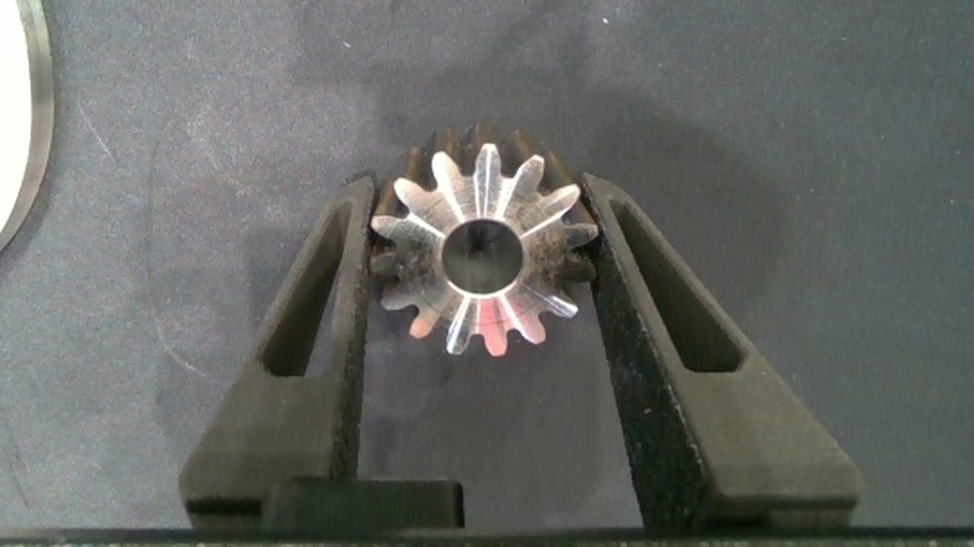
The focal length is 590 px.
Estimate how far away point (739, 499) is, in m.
0.06
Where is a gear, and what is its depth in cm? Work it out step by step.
Pixel: (514, 231)
Edge pixels: (475, 158), (501, 354)
Size in the image = sqrt((501 - 475)^2 + (354 - 158)^2) = 198 px
True size ≈ 3.9 cm
Distance = focal length * true size / size in the image = 590 * 3.9 / 198 = 11.6 cm
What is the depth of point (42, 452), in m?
0.16
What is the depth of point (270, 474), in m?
0.07
